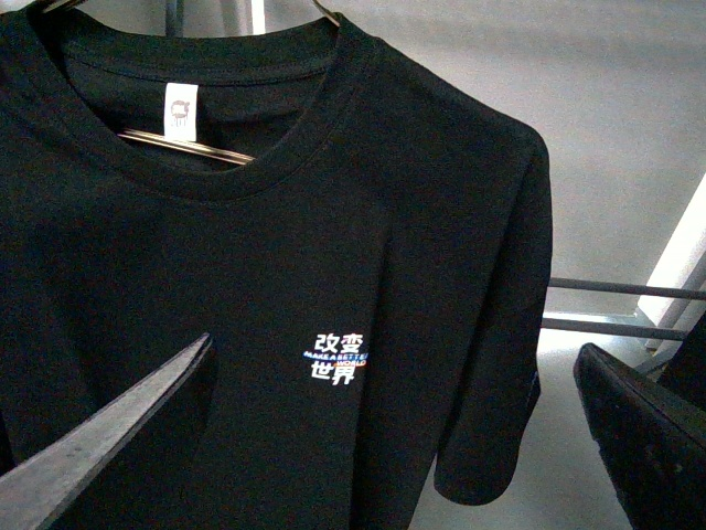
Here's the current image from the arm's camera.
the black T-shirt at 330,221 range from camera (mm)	259
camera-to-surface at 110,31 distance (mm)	251
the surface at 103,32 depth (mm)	251
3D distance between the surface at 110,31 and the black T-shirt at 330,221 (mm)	167
